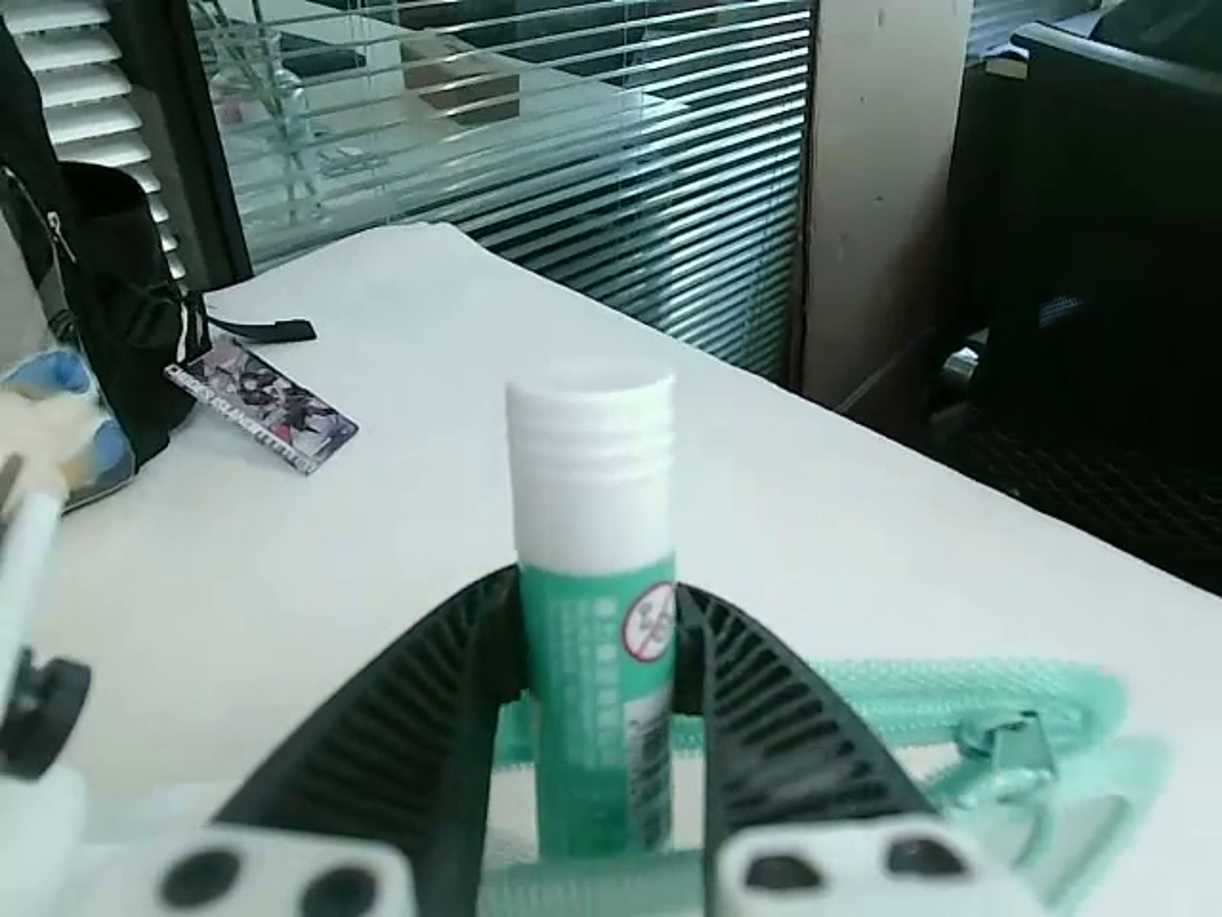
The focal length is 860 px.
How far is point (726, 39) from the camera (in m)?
1.08
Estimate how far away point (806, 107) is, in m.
1.22
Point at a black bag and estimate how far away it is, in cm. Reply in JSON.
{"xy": [96, 266], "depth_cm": 43.8}
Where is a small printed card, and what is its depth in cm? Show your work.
Location: (258, 404)
Opposite edges: (200, 357), (334, 452)
Apparent span = √((334 - 200)² + (452 - 357)²) = 164 px
Physical span ≈ 10.1 cm
Distance = focal length × physical span / apparent span = 860 × 10.1 / 164 = 53.0 cm
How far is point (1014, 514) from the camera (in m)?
0.49
